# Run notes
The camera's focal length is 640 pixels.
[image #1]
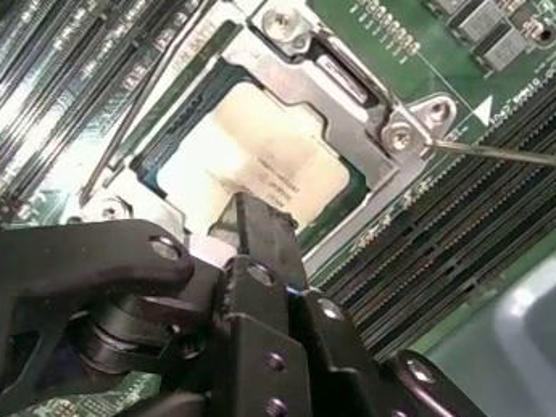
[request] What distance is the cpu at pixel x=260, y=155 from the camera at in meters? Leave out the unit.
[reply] 0.18
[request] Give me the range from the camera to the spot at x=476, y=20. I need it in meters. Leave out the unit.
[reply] 0.17
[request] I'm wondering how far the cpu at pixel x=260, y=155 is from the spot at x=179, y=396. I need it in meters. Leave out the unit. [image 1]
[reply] 0.10
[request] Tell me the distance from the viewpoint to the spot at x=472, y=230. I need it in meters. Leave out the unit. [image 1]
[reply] 0.21
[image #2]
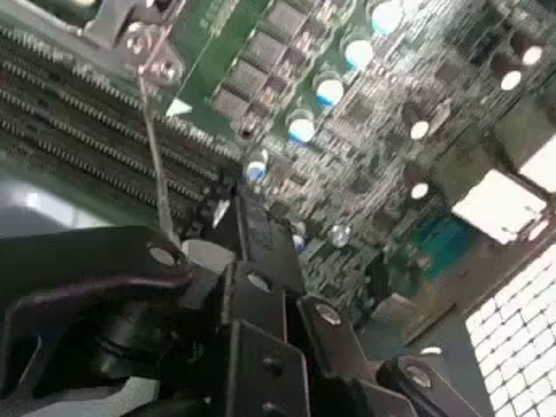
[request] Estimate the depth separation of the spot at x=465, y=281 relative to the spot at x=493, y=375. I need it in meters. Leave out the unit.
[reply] 0.03
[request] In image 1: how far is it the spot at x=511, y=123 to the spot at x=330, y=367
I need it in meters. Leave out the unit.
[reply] 0.12
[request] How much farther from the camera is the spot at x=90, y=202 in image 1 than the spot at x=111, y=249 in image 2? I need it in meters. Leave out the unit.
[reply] 0.08
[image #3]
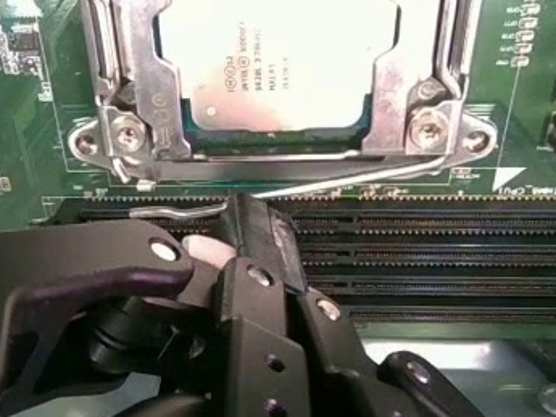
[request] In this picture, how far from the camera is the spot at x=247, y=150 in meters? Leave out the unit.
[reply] 0.16
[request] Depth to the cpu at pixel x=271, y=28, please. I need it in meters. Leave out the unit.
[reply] 0.14
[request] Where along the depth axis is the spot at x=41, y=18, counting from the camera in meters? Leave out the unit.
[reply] 0.15
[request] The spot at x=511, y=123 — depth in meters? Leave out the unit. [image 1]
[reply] 0.19
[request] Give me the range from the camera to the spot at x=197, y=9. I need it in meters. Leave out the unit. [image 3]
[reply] 0.14
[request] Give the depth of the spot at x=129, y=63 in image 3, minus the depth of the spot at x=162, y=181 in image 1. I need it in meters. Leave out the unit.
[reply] -0.04
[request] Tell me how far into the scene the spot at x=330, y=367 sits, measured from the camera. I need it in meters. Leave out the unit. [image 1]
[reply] 0.11
